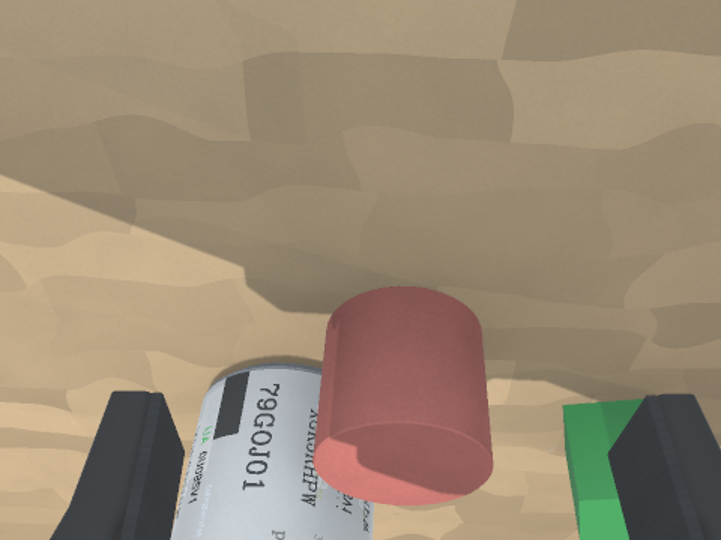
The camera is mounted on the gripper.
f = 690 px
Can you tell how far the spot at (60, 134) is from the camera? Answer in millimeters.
140
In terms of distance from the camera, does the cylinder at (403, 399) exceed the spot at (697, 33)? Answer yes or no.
Yes.
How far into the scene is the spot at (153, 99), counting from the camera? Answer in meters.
0.132
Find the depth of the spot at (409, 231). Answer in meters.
0.155
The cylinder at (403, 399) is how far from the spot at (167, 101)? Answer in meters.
0.077
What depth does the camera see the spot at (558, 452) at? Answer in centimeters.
22.7
